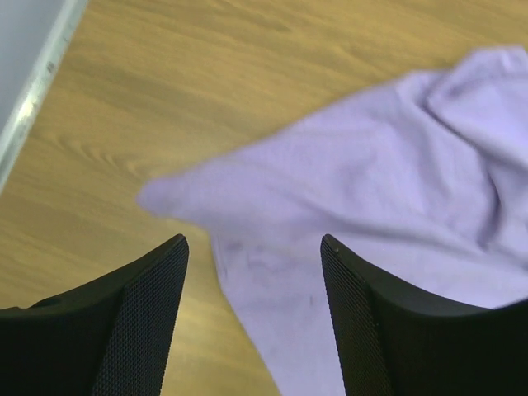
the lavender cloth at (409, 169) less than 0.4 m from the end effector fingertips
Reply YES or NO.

YES

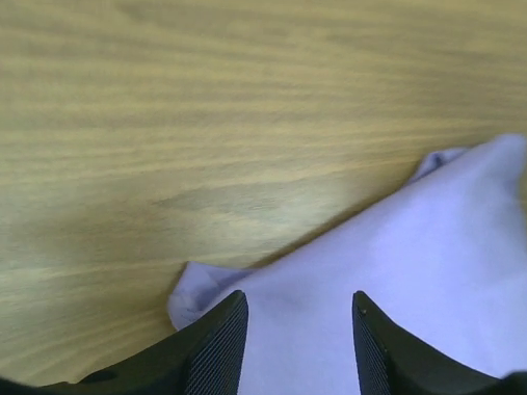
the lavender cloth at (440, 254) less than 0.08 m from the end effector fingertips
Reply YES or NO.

NO

